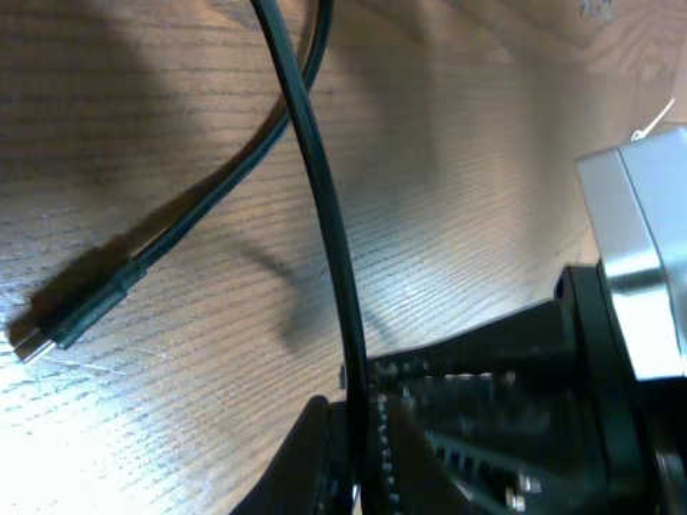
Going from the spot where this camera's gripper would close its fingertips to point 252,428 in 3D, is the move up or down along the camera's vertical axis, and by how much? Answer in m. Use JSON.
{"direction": "down", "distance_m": 0.030}

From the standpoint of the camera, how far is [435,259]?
253 mm

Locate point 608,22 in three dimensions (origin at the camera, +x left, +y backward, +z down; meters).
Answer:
(-0.233, -0.396, -0.206)

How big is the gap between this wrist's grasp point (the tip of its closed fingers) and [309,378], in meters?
0.101

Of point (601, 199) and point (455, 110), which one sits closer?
point (601, 199)

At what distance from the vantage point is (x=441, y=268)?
262mm

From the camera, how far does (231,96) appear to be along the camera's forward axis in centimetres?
13.2

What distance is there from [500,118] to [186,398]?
0.228m

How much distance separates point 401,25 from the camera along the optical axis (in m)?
0.182

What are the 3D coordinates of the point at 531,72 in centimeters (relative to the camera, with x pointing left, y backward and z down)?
(-12.1, -29.3, -11.9)

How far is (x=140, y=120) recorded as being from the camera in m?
0.115

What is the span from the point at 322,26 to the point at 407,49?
0.052m

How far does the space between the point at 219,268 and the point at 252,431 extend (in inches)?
2.72

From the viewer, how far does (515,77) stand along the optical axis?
0.905ft

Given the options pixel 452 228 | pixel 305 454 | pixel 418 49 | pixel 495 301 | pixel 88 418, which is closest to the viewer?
pixel 305 454

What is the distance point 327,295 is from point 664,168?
127mm

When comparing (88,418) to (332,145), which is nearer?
(88,418)

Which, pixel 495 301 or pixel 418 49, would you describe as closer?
pixel 418 49

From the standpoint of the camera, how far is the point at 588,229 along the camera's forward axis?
530mm

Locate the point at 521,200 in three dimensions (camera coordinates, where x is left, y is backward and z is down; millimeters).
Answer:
(-130, -335, -41)

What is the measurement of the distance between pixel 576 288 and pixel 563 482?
0.187 ft

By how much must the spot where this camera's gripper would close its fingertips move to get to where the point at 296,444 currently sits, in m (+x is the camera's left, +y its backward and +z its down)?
(0.009, 0.023, -0.005)

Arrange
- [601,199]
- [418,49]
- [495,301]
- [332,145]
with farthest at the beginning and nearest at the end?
[495,301]
[418,49]
[332,145]
[601,199]

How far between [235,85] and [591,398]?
0.429 feet

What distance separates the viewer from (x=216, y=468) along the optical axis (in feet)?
0.542

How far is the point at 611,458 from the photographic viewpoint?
0.112 m

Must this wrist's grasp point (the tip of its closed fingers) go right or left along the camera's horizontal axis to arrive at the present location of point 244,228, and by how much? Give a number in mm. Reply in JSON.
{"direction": "left", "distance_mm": 33}
